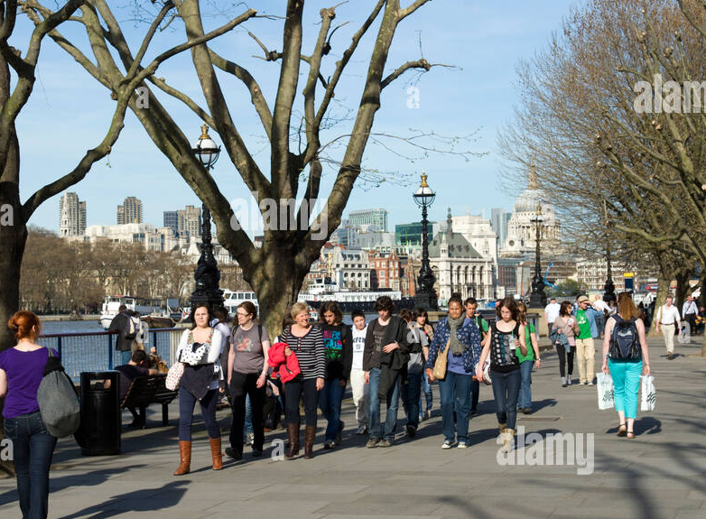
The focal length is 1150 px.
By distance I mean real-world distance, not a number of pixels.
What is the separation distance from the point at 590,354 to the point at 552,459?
11.5m

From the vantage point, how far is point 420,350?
1501 cm

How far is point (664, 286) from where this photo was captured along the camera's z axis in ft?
155

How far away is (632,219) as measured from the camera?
4395cm

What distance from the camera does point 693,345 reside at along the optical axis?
41769 mm

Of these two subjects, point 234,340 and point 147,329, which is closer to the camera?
point 234,340

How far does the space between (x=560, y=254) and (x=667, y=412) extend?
3529 centimetres

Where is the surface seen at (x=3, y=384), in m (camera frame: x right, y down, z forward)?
(-2.62, 0.93, 8.49)

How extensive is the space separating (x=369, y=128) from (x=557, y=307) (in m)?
8.98

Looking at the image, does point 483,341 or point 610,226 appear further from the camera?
point 610,226

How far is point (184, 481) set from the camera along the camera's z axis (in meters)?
11.2

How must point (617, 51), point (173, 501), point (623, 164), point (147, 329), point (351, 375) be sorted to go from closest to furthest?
point (173, 501) < point (351, 375) < point (147, 329) < point (623, 164) < point (617, 51)

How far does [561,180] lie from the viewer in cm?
4453

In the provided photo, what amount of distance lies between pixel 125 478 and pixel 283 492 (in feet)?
6.20

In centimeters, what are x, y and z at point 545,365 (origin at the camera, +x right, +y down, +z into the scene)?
(533, 293, 3240)

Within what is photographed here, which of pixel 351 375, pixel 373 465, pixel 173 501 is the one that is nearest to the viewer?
pixel 173 501

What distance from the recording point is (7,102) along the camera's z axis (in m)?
11.4

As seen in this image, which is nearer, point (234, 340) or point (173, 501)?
point (173, 501)

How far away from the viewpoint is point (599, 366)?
27.2 metres

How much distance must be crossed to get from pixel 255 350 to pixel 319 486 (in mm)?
2685

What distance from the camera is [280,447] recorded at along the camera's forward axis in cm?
1429

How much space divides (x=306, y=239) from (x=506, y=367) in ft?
16.7

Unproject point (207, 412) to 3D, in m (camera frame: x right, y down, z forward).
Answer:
(-1.51, 1.59, 11.92)
